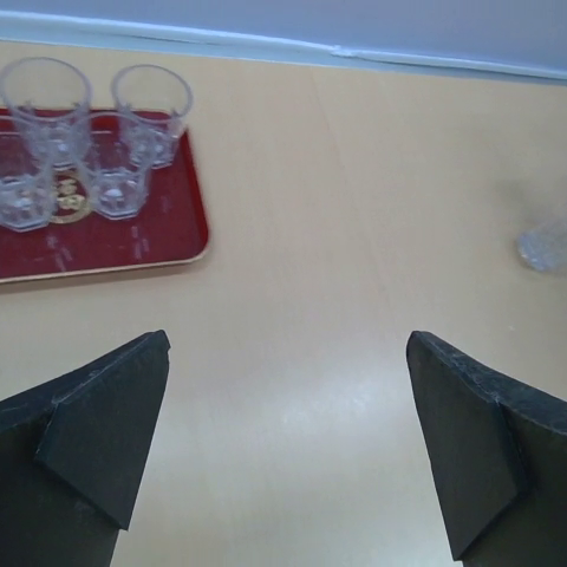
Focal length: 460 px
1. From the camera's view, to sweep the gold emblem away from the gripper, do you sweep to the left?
yes
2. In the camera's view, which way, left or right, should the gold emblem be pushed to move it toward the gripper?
right
